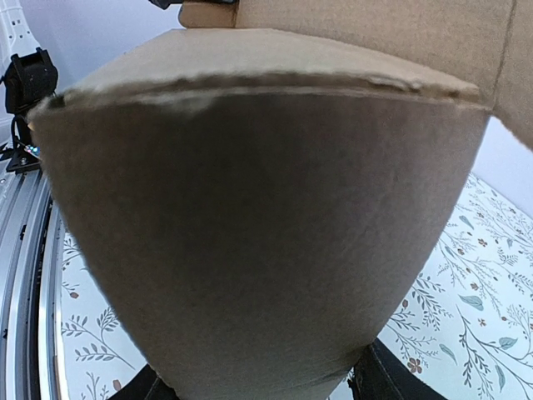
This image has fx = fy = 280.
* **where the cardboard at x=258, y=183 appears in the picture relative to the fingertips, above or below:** above
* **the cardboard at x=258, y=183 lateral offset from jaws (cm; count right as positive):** -0.3
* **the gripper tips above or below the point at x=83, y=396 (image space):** above
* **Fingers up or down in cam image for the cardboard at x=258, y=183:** up
